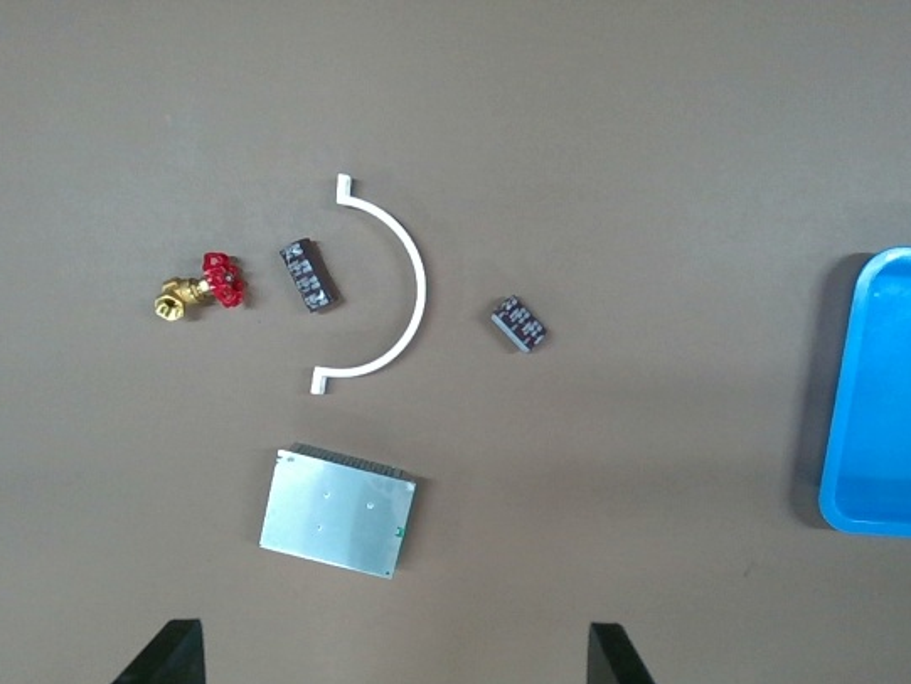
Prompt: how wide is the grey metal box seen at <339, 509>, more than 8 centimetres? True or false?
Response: True.

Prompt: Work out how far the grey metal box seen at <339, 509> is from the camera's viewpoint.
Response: 60.9 centimetres.

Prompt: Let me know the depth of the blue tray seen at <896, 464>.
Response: 62.7 centimetres.

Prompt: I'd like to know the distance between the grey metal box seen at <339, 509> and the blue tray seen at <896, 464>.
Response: 53.8 centimetres.

